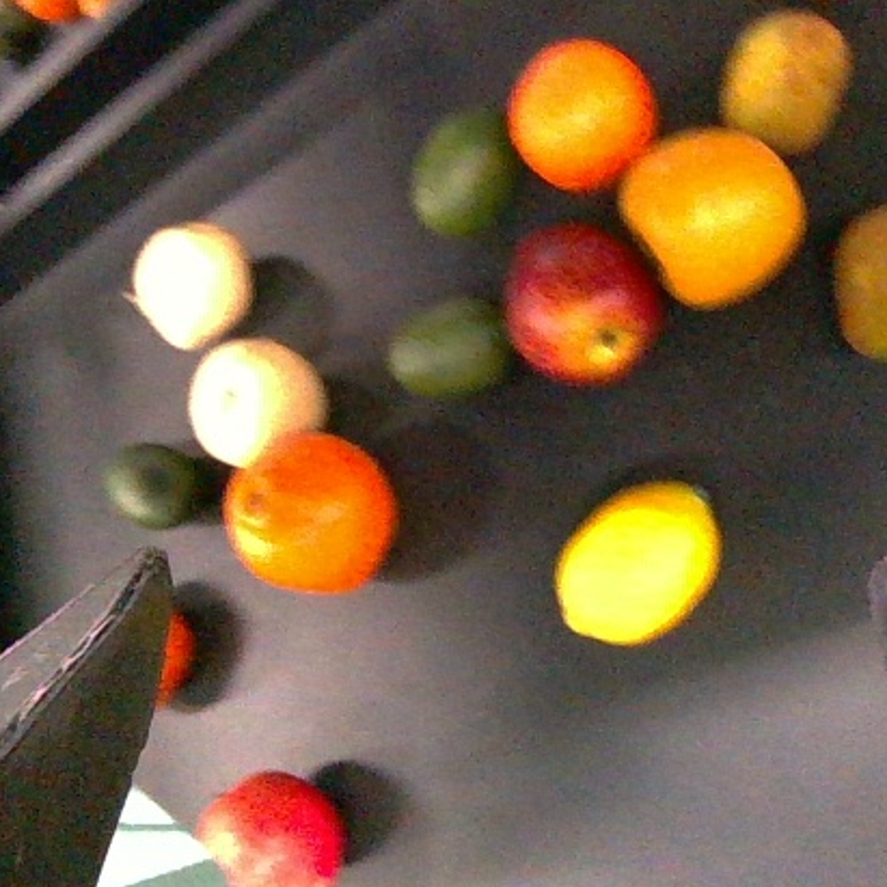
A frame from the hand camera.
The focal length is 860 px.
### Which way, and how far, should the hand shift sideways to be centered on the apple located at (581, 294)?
2.3in to the right

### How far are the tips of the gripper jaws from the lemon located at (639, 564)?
12.1in

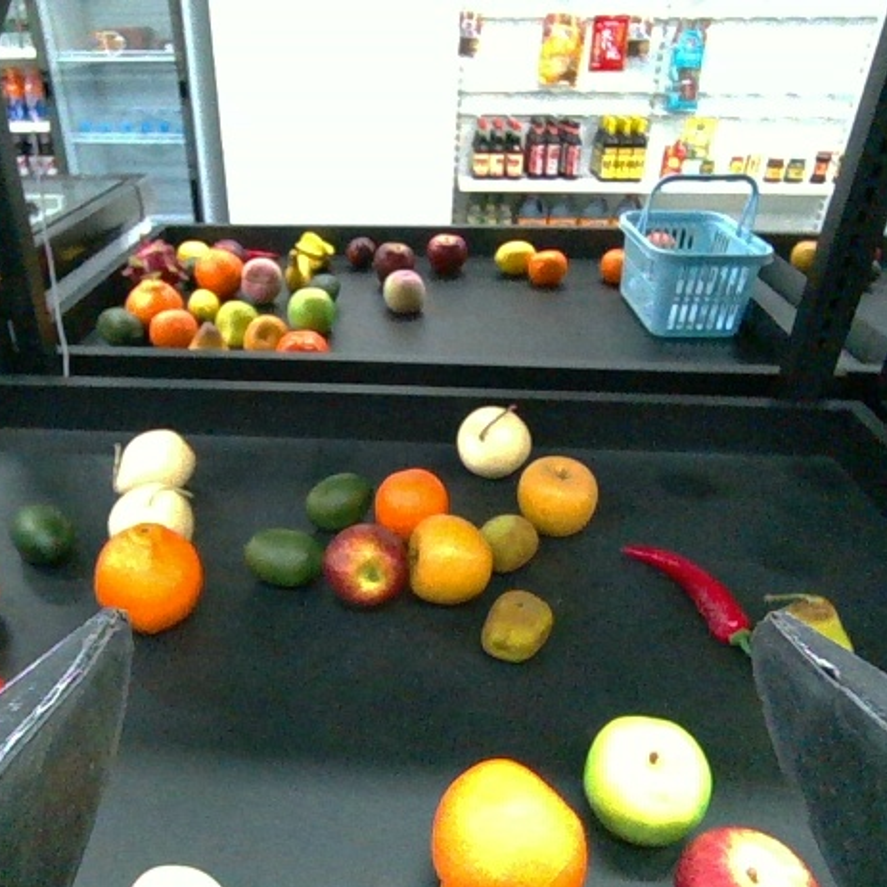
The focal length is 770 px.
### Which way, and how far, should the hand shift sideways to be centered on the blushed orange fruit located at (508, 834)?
2.8in to the right

